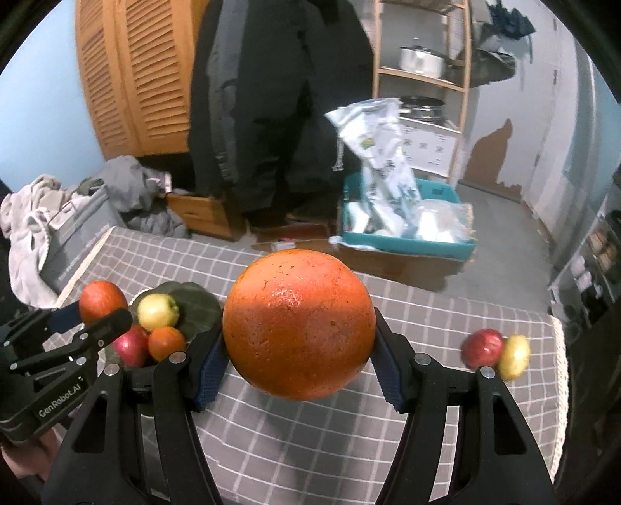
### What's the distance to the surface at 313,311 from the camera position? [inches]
Approximately 3.1 inches.

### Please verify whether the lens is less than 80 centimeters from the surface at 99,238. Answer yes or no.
Yes.

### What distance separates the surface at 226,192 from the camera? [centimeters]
Estimated at 85.4 centimeters.

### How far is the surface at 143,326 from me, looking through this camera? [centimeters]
32.7 centimeters from the camera.

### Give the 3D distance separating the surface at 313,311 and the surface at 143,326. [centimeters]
About 38.1 centimeters apart.

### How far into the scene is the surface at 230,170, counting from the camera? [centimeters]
The depth is 62.5 centimeters.

